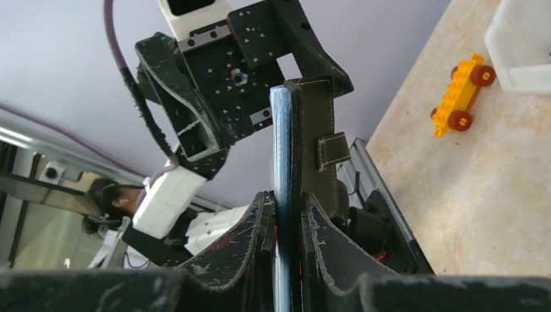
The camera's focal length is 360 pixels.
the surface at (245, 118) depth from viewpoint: 12.3 inches
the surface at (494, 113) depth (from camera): 16.6 inches
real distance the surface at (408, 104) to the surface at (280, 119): 22.9 inches
